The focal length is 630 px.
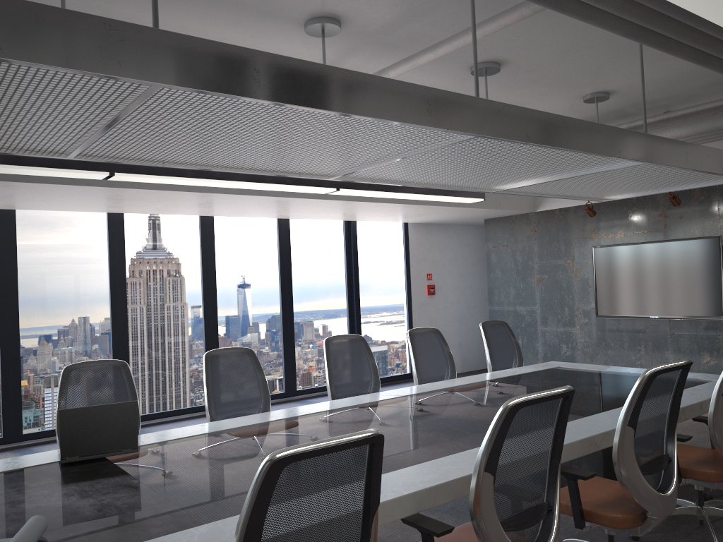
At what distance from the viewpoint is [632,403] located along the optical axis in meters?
2.80

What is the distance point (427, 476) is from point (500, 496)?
37cm

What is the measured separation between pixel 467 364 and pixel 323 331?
302 cm

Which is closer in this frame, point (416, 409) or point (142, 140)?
point (142, 140)

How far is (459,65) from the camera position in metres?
5.18

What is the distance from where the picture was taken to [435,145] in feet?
11.1

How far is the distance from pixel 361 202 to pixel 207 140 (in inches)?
171

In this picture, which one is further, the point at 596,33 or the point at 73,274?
the point at 73,274

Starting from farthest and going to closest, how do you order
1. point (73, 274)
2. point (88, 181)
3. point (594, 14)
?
1. point (73, 274)
2. point (88, 181)
3. point (594, 14)

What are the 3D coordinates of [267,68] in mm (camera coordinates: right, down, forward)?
(-360, -779, 2413)

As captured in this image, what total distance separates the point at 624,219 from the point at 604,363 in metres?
1.94

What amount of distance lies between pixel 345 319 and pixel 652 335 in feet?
13.8

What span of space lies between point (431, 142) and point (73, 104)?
5.69 ft

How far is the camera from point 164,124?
274cm

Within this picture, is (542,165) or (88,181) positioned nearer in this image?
(542,165)

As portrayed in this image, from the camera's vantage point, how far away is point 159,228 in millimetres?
7782

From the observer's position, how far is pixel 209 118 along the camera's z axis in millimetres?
2674

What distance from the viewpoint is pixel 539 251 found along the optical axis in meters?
9.17

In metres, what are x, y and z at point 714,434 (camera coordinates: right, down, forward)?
(1.93, 0.89, 3.42)

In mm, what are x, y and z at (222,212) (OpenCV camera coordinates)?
(-1710, -714, 7678)

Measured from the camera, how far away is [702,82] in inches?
234

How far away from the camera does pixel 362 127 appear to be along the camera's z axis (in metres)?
2.94

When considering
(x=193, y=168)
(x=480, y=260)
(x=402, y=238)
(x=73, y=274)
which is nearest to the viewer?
(x=193, y=168)
